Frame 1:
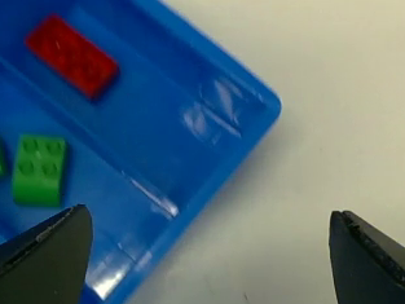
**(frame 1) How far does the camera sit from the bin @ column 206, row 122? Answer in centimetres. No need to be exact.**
39 centimeters.

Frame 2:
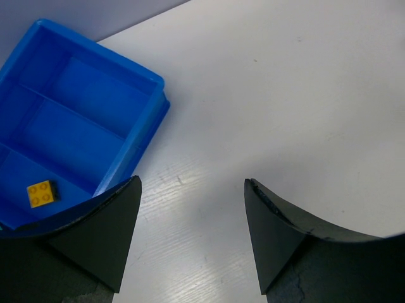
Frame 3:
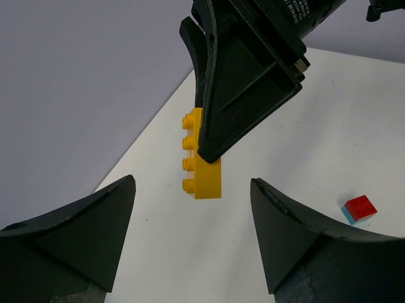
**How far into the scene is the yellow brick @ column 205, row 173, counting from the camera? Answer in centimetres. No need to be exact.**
17 centimeters.

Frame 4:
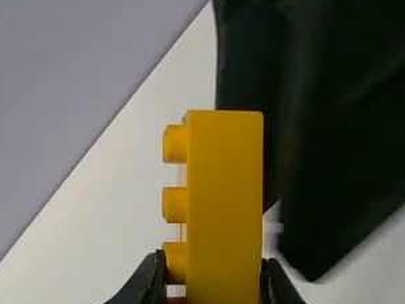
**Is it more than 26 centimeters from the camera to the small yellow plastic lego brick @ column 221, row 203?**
No.

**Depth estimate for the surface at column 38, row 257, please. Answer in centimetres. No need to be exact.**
51 centimeters.

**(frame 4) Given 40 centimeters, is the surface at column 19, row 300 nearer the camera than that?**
No.

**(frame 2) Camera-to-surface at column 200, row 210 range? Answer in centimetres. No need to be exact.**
37 centimeters.

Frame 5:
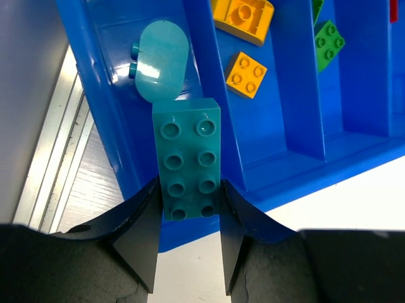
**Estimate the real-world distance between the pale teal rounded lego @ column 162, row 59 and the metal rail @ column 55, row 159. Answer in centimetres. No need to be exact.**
13 centimeters.

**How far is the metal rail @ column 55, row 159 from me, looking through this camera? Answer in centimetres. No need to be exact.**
23 centimeters.

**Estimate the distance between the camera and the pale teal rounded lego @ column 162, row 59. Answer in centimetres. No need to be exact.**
19 centimeters.

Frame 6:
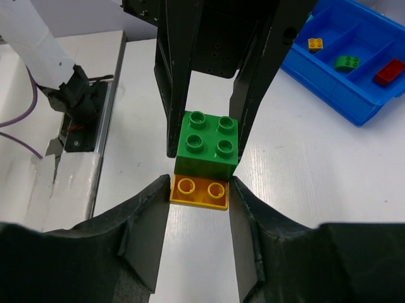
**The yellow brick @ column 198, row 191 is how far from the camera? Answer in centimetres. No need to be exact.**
13 centimeters.

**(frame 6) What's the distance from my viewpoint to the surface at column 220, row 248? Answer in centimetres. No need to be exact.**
43 centimeters.

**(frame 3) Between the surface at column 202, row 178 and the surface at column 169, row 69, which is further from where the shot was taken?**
The surface at column 169, row 69.

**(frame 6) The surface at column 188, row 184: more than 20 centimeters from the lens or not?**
No.

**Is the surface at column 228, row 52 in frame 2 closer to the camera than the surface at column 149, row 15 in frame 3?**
Yes.

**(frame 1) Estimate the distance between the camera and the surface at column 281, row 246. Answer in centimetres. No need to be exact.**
37 centimeters.

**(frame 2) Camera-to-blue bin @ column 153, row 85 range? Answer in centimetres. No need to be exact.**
32 centimeters.

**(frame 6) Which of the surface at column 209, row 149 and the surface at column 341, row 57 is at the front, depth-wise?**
The surface at column 209, row 149.

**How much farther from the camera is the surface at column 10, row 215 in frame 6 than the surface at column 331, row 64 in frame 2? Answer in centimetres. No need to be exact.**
13 centimeters.

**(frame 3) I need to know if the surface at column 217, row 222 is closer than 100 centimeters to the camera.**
Yes.

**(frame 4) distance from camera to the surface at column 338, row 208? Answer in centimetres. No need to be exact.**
10 centimeters.

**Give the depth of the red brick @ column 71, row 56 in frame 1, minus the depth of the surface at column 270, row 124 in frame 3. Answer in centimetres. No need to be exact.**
-18 centimeters.

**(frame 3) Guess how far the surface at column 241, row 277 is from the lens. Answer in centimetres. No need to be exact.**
40 centimeters.

